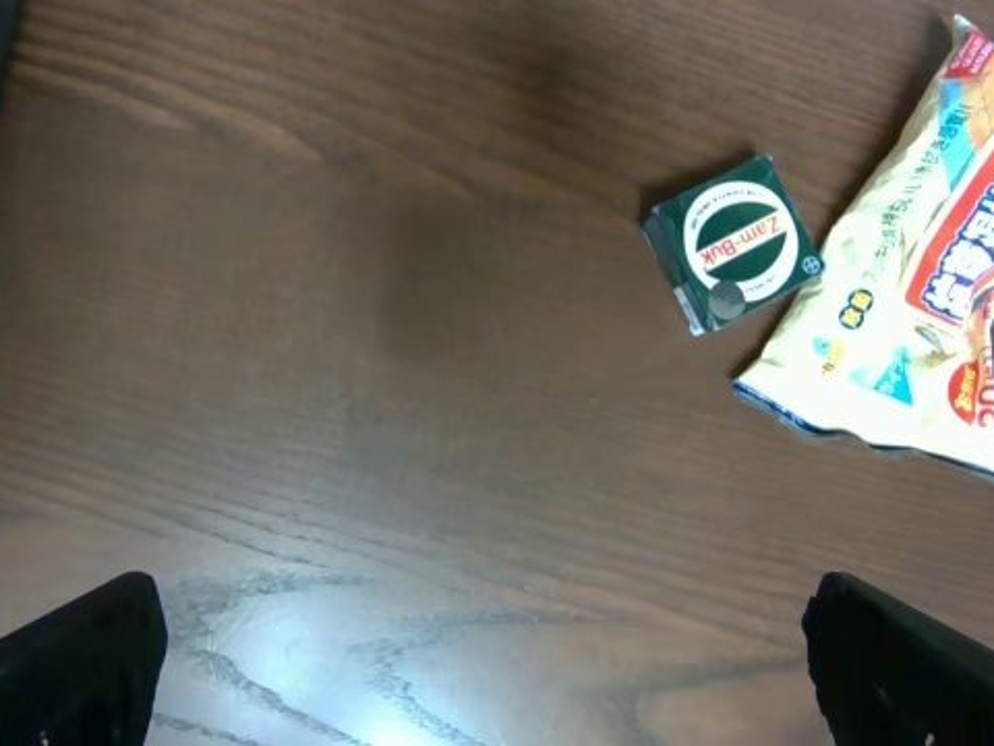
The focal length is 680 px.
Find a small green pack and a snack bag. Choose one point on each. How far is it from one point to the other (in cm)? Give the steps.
Small green pack: pixel (729, 239), depth ≈ 30.6 cm
Snack bag: pixel (992, 214), depth ≈ 28.3 cm
Gap across the image ≈ 10.5 cm
Depth gap = 30.6 - 28.3 = 2.3 cm
Straight-line distance = √(gap across the image² + depth gap²) = √(10.5² + 2.3²) = 10.7 cm
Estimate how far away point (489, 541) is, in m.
0.31
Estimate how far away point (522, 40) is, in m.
0.33
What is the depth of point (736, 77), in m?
0.34
